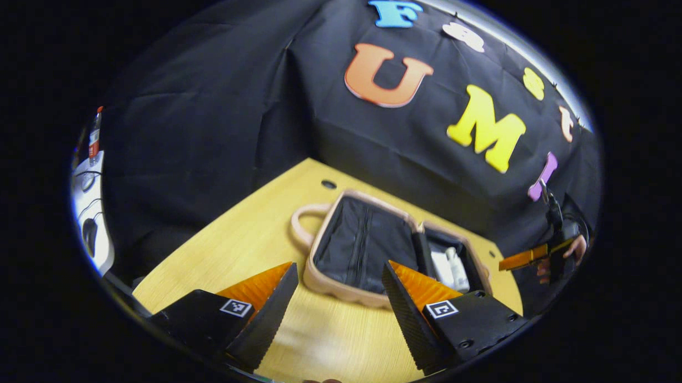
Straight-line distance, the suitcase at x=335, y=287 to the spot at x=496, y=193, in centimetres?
79.9 cm
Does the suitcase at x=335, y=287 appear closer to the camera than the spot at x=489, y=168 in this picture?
Yep
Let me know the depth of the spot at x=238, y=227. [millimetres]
261 mm
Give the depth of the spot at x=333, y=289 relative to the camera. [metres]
0.213 m
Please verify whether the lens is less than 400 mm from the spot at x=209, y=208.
Nope
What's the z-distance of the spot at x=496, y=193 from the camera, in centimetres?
56.3 cm
